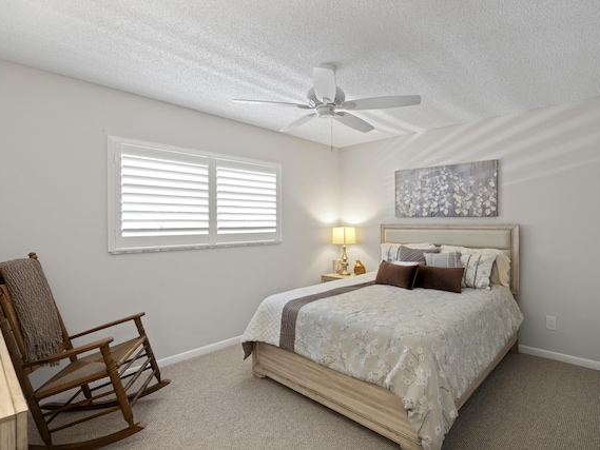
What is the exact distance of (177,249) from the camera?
3268 mm

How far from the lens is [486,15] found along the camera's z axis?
181 cm

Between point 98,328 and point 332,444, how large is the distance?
1800mm

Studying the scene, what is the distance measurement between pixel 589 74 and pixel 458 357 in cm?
234

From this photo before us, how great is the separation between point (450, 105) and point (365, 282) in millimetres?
1906

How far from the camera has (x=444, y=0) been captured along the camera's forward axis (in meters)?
1.71

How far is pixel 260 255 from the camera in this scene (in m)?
3.99

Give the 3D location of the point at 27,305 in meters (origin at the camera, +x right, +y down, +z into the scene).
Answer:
(-1.66, 0.49, 2.12)

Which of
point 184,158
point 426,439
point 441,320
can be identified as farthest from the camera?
point 184,158

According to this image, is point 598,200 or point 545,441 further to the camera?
point 598,200

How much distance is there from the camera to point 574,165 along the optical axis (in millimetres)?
3039

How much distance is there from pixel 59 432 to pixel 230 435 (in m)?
1.11

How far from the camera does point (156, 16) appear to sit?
74.4 inches

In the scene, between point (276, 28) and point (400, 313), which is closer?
point (276, 28)

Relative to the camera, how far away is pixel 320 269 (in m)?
4.75

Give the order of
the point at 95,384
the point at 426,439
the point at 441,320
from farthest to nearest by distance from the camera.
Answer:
the point at 95,384
the point at 441,320
the point at 426,439

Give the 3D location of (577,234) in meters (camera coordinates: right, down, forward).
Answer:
(2.55, 0.09, 3.03)

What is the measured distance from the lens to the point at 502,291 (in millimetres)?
3077

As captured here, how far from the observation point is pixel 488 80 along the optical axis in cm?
262

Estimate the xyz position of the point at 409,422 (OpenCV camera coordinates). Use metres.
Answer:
(0.60, 1.07, 1.82)

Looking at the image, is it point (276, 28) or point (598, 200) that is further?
point (598, 200)

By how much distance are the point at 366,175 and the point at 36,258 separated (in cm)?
369

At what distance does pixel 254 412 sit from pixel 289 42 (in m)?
2.49
